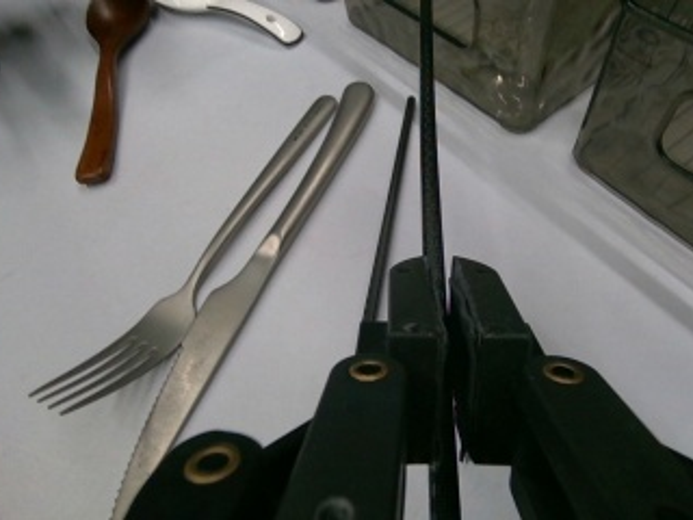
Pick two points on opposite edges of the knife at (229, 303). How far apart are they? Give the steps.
Actual span ≈ 21.2 cm
Opposite edges: (122, 483), (363, 82)
Span in the image = sqrt((363 - 122)^2 + (483 - 82)^2) = 468 px
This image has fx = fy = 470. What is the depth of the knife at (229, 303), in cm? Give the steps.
Distance from the camera = focal length * actual span / span in the image = 470 * 21.2 / 468 = 21.3 cm
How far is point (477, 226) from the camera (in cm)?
20.8
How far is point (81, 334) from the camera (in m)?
0.200
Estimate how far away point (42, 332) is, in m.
0.203
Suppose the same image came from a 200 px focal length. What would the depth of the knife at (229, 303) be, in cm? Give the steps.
Distance from the camera = focal length * actual span / span in the image = 200 * 21.2 / 468 = 9.1 cm
